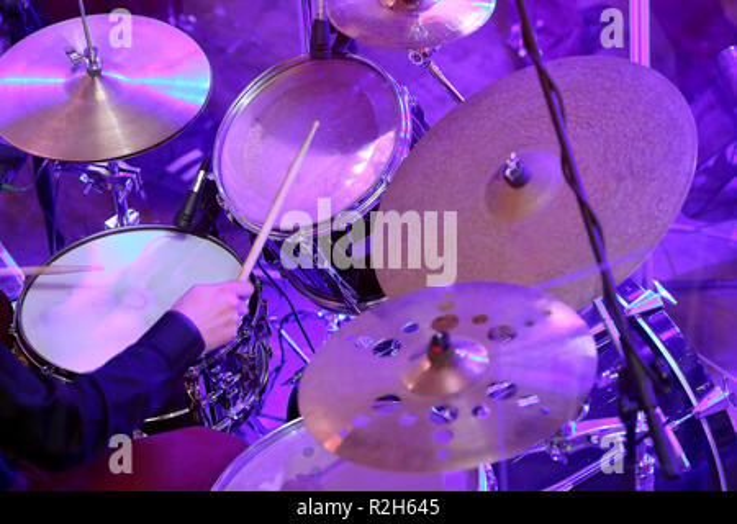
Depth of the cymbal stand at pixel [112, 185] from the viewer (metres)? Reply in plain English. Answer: Approximately 2.34 metres.
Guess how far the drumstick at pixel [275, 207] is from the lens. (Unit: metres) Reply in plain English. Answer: Somewhere near 1.62 metres.
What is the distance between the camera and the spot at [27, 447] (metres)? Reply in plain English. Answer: Roughly 1.51 metres.
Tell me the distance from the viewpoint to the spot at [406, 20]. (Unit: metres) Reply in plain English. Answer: Estimated at 2.03 metres.
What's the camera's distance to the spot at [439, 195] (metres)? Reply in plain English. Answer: The spot at [439, 195] sits about 1.69 metres away.
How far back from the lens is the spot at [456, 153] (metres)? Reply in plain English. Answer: Somewhere near 1.71 metres.
